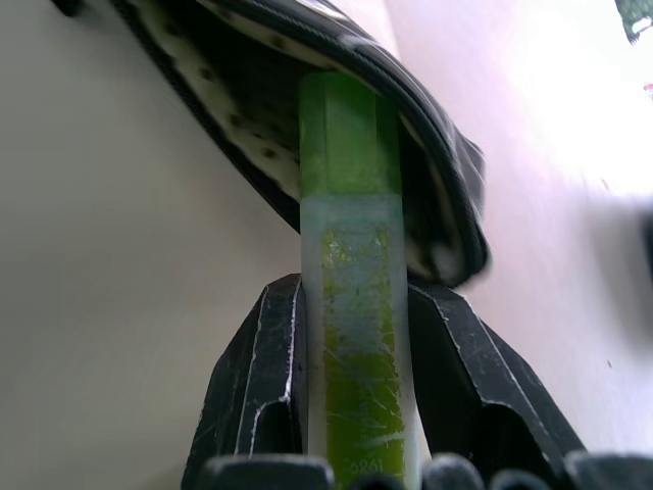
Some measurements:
### depth of the highlighter @ (351, 305)
Tell me briefly.
About 8.2 centimeters from the camera.

### Distance between the spot at pixel (399, 290) and the highlighter @ (351, 305) please
Tell me briefly.
Best guess: 1.1 centimeters.

### The spot at pixel (485, 353) is how far from the camera? Tell me briefly.
6.5 centimeters, roughly.

### Which of the spot at pixel (382, 141) and the spot at pixel (250, 372) is at the front, depth-wise? Answer in a sentence.
Pretty sure it's the spot at pixel (250, 372).

### What's the distance to the spot at pixel (370, 255) from the camera position? Tell me briefly.
8.4 centimeters or so.

